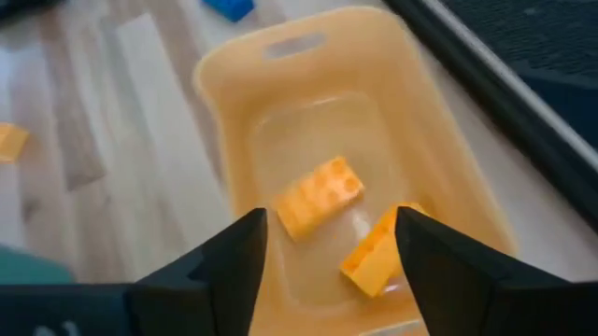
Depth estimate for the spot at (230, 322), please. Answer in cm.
The depth is 7.1 centimetres.
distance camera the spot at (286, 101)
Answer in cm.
Looks like 26.1 centimetres.
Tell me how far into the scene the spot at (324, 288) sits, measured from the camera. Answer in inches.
8.4 inches, roughly.
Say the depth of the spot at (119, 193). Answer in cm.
Somewhere near 26.5 centimetres.
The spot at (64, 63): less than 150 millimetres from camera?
no
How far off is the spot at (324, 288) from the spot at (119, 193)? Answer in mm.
roughly 197 millimetres
